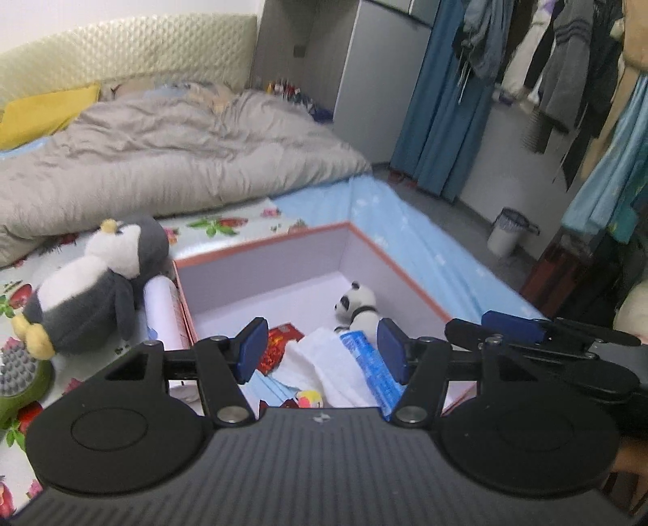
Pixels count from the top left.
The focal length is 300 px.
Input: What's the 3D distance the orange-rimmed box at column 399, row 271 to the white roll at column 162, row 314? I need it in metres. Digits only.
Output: 0.361
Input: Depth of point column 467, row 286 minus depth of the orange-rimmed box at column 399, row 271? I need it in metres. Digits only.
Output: 0.159
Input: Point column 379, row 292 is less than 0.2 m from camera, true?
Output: No.
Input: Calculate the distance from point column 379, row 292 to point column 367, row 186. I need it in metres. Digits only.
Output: 0.512
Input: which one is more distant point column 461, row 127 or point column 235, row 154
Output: point column 461, row 127
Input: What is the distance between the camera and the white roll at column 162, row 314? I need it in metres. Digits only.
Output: 0.391
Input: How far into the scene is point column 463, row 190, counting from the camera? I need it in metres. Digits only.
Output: 2.243
